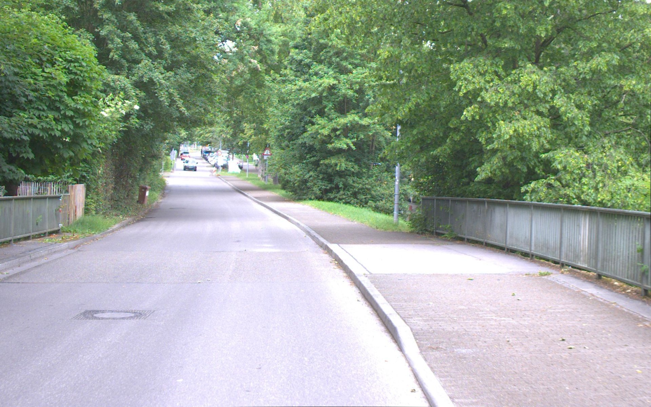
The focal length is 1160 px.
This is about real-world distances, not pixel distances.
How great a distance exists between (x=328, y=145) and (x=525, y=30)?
1492 inches

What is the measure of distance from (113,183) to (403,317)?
1079 inches

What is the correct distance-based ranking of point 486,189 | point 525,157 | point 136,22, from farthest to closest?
point 136,22, point 486,189, point 525,157

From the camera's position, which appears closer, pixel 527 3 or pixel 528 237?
pixel 528 237

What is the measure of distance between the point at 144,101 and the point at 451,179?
1174 cm

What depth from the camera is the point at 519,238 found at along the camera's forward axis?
21.5 m

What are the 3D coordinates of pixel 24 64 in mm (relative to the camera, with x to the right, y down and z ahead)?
(-6594, -2953, 25606)

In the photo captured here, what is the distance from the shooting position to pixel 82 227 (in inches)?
1202

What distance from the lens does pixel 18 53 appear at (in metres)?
26.7

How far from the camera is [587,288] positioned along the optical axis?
1476 centimetres

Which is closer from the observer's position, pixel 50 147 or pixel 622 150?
pixel 622 150

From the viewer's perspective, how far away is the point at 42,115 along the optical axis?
2696 cm

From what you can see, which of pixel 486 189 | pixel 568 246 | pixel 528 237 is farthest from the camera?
pixel 486 189

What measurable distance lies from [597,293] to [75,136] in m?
18.3

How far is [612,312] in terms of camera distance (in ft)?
40.4

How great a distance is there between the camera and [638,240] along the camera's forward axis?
563 inches

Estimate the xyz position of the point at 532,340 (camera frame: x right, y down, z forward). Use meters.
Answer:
(1.86, 1.25, 10.35)

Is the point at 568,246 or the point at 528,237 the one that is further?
the point at 528,237

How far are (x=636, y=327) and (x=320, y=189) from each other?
169 ft

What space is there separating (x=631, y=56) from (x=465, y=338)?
15.4m

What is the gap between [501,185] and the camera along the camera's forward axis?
24.9 meters

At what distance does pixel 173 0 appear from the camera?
40.9 m

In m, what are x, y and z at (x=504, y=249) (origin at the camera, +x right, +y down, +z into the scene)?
(3.51, 0.97, 22.54)
